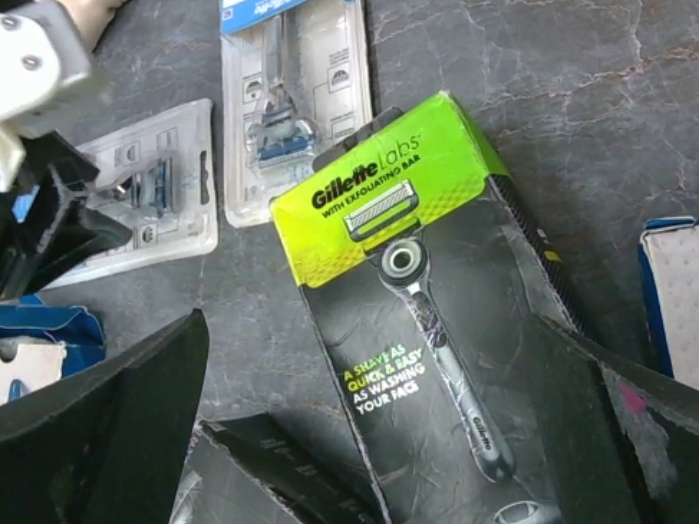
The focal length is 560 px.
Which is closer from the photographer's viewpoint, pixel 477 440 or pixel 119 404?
pixel 119 404

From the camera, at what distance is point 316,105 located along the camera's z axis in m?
0.326

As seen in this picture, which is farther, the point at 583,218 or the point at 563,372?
the point at 583,218

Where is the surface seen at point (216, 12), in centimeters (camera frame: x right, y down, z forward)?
(-9.1, -17.0, 38.0)

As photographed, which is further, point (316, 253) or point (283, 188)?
point (283, 188)

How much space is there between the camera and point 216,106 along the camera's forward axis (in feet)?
1.200

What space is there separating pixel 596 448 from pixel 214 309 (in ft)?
0.883

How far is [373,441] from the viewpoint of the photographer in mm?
224

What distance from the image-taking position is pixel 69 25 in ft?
0.718

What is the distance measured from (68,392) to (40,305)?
0.335 meters

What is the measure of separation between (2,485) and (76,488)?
18 millimetres

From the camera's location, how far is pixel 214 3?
38.2 cm

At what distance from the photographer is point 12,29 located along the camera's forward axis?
0.696 ft

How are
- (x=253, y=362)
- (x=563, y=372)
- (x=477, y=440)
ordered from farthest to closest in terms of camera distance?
(x=253, y=362) > (x=477, y=440) > (x=563, y=372)

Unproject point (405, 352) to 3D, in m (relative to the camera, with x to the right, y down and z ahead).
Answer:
(0.022, 0.036, 0.224)

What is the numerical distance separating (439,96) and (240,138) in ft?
0.517

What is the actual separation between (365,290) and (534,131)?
11.4 cm

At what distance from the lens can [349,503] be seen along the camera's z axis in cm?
25.6

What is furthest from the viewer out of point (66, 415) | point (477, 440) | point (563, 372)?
point (477, 440)

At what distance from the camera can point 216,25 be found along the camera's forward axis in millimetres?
378

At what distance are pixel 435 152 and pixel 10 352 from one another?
0.320 meters

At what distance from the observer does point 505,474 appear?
0.653ft

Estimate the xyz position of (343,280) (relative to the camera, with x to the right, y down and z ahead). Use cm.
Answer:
(-0.2, 0.8, 24.1)
